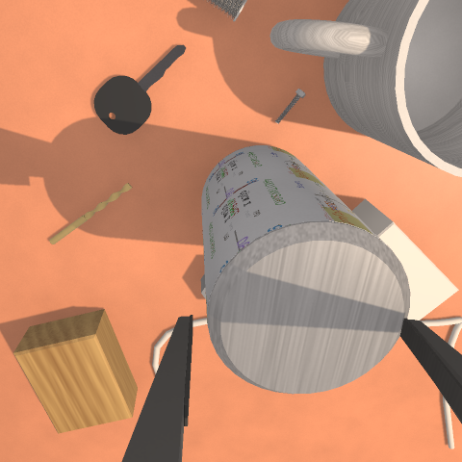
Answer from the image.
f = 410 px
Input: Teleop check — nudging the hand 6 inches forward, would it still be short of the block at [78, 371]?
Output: No.
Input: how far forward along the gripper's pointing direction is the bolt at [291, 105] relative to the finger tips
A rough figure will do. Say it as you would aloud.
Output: Five inches.
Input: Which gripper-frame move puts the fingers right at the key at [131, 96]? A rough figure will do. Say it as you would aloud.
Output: Three inches left / two inches up / five inches forward.
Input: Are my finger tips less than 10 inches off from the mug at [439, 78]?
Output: Yes.
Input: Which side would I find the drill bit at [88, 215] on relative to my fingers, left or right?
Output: Left.
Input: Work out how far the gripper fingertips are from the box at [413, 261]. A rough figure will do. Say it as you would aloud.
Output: Five inches.
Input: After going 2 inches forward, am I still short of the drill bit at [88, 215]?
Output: Yes.
